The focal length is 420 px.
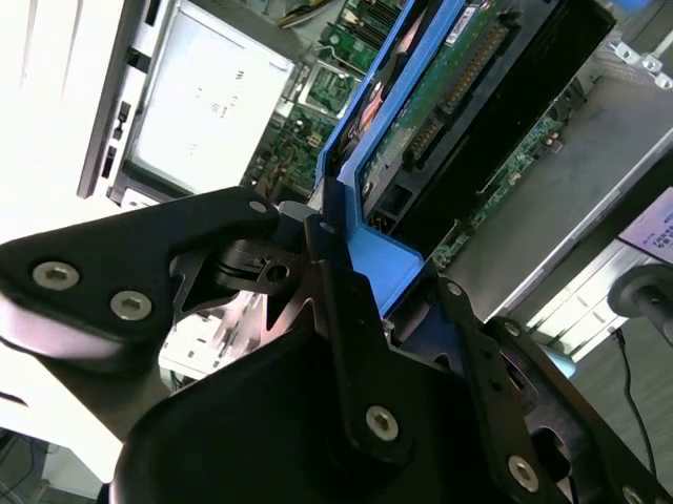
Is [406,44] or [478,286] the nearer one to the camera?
[406,44]

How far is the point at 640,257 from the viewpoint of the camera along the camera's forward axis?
1.663 ft

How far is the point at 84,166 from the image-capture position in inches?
11.33

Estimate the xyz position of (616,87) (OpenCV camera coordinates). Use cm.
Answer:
(25.2, -14.5, 36.8)

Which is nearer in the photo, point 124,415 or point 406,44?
point 124,415

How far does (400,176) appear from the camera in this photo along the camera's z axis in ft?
0.412

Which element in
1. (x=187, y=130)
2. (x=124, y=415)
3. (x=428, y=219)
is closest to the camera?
(x=124, y=415)

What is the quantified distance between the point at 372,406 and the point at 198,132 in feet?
0.869

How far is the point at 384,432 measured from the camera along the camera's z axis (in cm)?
6.5

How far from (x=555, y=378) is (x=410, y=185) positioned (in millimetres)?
66

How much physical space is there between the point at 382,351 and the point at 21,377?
6.1 cm

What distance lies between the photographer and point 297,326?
9.5cm

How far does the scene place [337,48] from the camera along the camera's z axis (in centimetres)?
38.4

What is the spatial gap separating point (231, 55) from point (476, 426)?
0.259 metres

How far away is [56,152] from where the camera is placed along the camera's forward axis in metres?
0.461

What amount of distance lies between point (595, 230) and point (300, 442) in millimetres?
310

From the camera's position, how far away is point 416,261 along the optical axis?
0.128 metres

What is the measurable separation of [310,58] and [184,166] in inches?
6.48

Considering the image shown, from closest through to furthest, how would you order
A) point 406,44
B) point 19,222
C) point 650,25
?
1. point 406,44
2. point 650,25
3. point 19,222

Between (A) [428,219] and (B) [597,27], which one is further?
(A) [428,219]

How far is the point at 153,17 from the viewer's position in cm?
24.3

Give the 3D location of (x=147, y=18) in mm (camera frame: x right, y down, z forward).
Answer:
(-111, -137, 243)

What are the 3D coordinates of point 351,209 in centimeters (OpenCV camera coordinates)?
(0.5, -1.3, 13.6)
